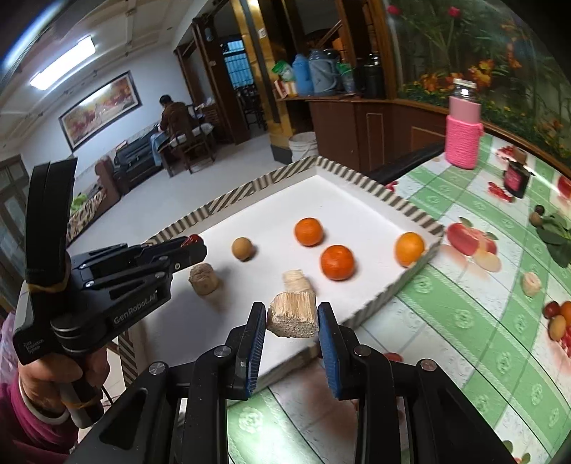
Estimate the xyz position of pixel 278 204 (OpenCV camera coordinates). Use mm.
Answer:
(-11, -69, 300)

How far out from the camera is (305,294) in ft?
0.380

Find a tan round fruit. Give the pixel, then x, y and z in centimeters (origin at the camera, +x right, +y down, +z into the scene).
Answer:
[242, 248], at (-4.8, -0.6, 23.0)

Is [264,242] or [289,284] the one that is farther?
[264,242]

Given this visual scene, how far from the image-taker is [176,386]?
0.062m

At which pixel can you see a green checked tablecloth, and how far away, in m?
[464, 339], 0.138 m

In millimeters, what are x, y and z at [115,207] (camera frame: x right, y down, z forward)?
(-3023, -821, 2940)

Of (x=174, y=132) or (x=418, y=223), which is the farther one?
(x=174, y=132)

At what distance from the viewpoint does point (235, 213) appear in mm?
301

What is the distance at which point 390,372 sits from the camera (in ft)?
0.205

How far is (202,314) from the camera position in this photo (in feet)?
0.666

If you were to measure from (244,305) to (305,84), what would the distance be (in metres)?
1.662

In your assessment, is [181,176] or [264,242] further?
[181,176]

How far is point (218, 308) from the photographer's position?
0.205m

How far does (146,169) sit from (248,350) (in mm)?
4454

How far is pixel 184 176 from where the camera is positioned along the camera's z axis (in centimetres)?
277.1

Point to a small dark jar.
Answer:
[516, 180]

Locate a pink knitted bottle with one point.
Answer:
(463, 136)

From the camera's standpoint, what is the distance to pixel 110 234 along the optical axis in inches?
87.43

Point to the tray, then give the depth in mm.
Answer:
(389, 286), 151 mm

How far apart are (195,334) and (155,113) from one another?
4993 millimetres

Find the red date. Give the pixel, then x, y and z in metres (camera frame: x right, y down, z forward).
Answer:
[193,238], at (-0.086, -0.014, 0.188)

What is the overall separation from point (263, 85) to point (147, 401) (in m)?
2.298
